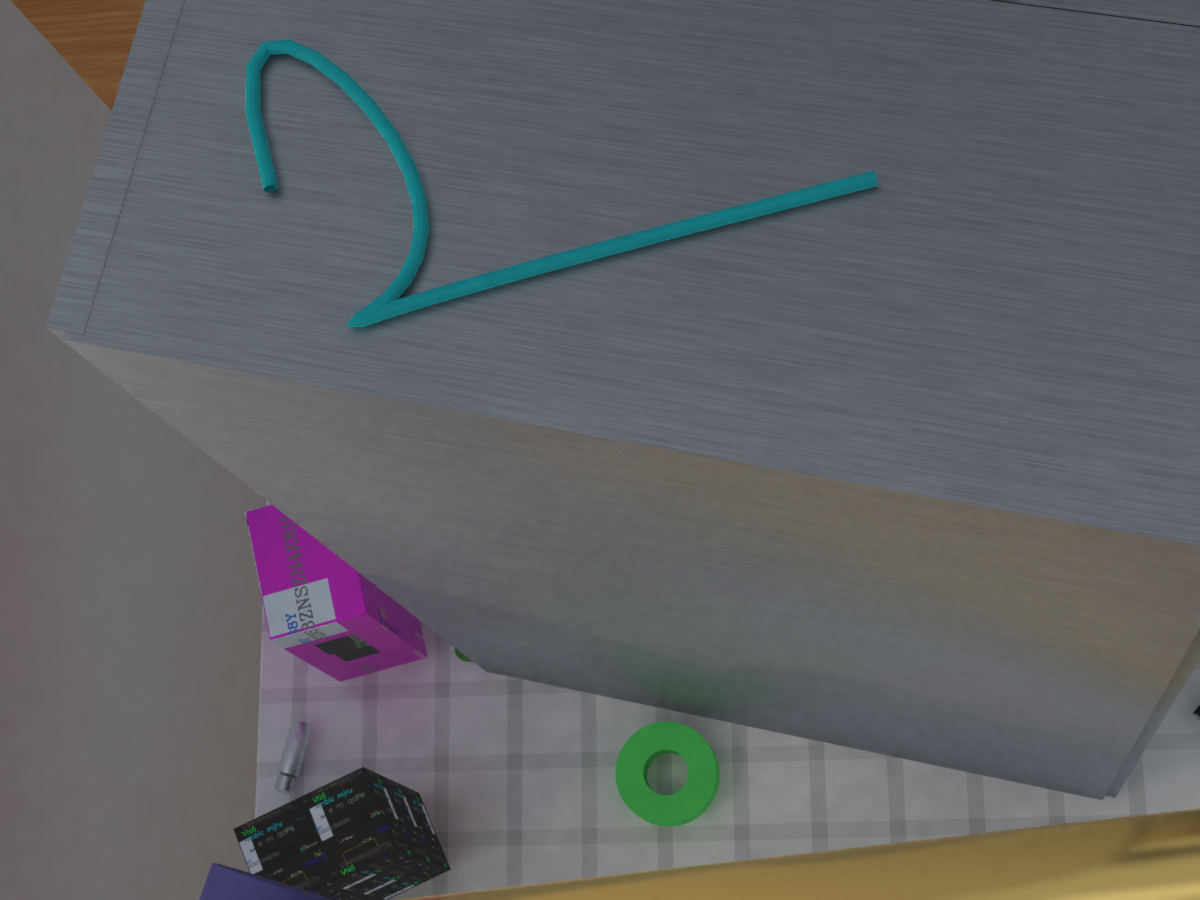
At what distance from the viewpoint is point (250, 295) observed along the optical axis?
80.2 centimetres

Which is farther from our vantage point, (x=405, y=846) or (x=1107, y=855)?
(x=405, y=846)

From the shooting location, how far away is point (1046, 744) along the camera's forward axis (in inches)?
48.95

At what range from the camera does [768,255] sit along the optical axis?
2.532ft

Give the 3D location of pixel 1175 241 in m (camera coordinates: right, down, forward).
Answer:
(0.206, -0.075, 0.748)

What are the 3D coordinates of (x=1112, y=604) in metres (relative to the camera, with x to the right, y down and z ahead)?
(0.205, 0.062, 0.837)

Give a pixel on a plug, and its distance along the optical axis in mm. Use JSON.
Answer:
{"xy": [292, 756], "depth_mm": 1520}

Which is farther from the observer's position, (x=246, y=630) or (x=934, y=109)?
(x=246, y=630)

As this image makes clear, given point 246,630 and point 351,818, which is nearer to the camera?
point 351,818

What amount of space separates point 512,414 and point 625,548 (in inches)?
7.84

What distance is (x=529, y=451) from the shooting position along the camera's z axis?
812 millimetres

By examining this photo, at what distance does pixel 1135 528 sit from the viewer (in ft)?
2.370

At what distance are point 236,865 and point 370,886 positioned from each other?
0.681m

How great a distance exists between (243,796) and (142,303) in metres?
1.359

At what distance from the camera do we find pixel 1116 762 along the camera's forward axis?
1.249m

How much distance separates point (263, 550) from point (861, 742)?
1.401 ft

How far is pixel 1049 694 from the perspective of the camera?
107.4 centimetres

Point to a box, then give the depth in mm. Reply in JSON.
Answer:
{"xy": [347, 840], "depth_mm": 1359}

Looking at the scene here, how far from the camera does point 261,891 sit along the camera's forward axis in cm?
107.8
